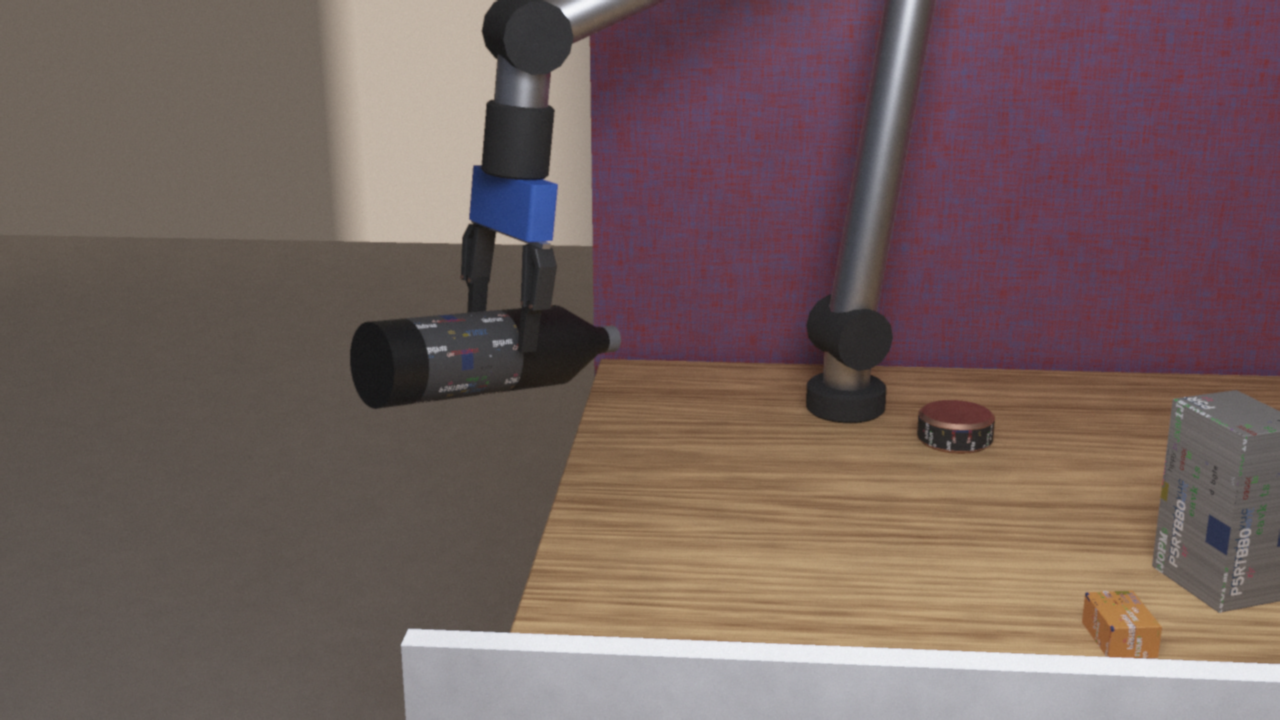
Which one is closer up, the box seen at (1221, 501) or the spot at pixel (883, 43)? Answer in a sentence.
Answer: Comparing how far the box seen at (1221, 501) and the spot at pixel (883, 43) are from the camera, the nearer is the box seen at (1221, 501).
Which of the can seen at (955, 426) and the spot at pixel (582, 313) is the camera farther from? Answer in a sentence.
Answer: Depth comparison of the can seen at (955, 426) and the spot at pixel (582, 313): the farther is the spot at pixel (582, 313).
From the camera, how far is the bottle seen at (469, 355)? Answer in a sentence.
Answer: The camera is separated from the bottle seen at (469, 355) by 1.49 m.
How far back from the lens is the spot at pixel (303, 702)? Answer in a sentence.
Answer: The distance between the lens and the spot at pixel (303, 702) is 2.82 m.
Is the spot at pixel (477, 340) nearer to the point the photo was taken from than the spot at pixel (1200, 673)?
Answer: Nope
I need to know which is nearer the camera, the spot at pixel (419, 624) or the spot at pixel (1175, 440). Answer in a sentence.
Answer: Looking at the spot at pixel (419, 624) and the spot at pixel (1175, 440), the camera sits closer to the spot at pixel (1175, 440).
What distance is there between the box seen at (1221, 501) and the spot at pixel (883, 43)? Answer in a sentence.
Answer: From the box seen at (1221, 501) to the spot at pixel (883, 43) it is 0.63 m.
